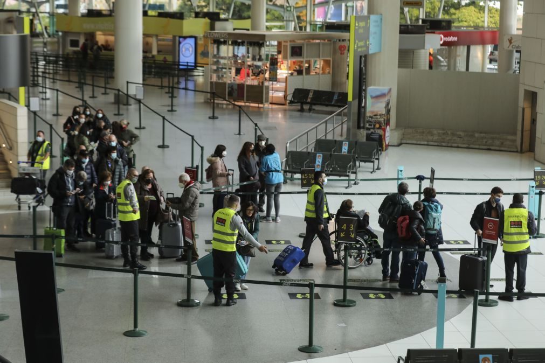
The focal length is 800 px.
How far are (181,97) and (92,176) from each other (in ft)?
66.9

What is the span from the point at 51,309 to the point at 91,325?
11.5 feet

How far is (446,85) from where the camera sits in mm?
27281

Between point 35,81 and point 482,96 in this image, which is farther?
point 35,81

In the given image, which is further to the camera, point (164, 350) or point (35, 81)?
point (35, 81)

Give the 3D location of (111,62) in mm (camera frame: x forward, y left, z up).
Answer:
(43531, 8750, 6482)

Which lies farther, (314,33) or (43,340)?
(314,33)

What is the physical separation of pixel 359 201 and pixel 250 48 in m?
16.3

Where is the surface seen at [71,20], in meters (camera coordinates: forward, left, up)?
(49.34, 12.37, 9.90)

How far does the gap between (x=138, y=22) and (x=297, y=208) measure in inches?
657

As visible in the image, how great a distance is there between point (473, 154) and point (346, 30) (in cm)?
1589

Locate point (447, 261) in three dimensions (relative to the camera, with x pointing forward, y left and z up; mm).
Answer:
(13320, -2901, -1330)

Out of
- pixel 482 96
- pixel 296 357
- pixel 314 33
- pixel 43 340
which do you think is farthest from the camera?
pixel 314 33

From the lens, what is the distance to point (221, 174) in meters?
15.5

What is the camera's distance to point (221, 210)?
10680mm

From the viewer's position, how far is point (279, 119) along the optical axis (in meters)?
29.5

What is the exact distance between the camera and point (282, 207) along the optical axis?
1717cm

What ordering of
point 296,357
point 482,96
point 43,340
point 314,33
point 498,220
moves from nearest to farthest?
point 43,340 → point 296,357 → point 498,220 → point 482,96 → point 314,33

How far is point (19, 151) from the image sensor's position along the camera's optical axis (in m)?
18.1

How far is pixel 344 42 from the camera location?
35.2 meters

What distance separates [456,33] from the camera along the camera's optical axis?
148 ft

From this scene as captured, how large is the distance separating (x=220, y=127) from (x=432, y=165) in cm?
726

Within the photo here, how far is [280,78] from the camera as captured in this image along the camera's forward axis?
3350cm
